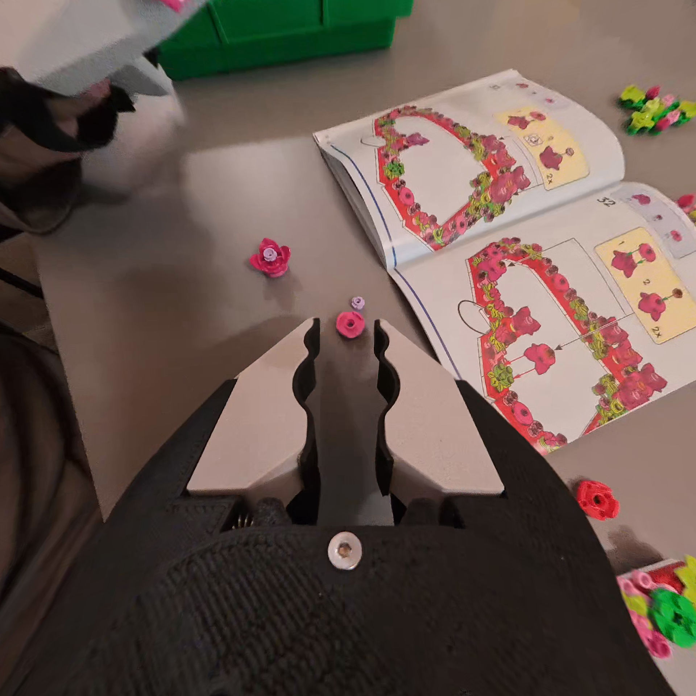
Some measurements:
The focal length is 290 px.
Depth to pixel (x=437, y=60), please.
(a) 419 millimeters (b) 239 millimeters (c) 735 millimeters (d) 1290 millimeters

b

Distance between pixel (x=437, y=60) and pixel (x=293, y=588) please
(a) 344 millimeters (b) 687 millimeters (c) 173 millimeters

a

How far is pixel (x=602, y=95) from where the picture was taken?
(a) 220 millimeters (b) 313 millimeters

a

